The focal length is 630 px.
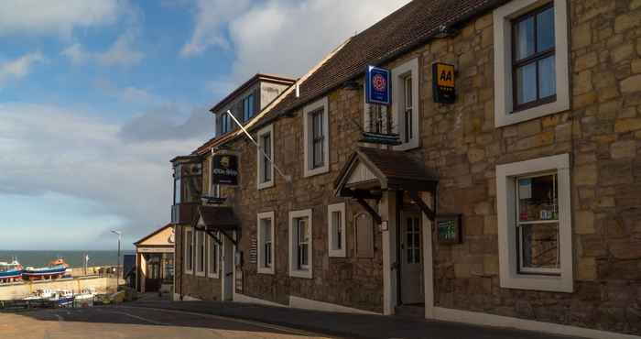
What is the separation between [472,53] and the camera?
11531mm

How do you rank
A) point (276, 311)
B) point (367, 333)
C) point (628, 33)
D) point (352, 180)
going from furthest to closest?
point (276, 311), point (352, 180), point (367, 333), point (628, 33)

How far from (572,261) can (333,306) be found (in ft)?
25.2

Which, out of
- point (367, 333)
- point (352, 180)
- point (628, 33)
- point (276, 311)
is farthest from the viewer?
point (276, 311)

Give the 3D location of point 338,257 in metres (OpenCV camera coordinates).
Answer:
(0.44, 2.19, 15.74)

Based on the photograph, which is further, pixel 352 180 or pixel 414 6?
pixel 414 6

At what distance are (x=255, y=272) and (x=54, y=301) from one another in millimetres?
32580

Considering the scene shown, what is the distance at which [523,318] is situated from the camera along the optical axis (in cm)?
1008

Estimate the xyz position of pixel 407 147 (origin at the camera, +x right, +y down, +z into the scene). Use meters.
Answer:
(1.80, -0.46, 13.08)

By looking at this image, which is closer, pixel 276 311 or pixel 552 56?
pixel 552 56

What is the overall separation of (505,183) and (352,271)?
18.3 ft

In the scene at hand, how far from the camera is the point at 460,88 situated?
38.7ft

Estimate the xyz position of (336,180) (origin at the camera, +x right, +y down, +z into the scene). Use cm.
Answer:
(34, 24, 1352)

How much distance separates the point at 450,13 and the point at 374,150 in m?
3.25

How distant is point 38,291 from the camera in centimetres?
6131

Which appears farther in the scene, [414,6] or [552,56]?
[414,6]

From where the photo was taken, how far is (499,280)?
10594 millimetres

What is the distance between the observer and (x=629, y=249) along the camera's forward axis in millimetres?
8469

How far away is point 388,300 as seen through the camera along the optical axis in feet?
44.2

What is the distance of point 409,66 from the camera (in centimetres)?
1323

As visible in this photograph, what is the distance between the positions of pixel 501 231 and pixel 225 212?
14239 mm

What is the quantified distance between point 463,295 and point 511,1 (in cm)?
517

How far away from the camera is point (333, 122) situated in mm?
16219
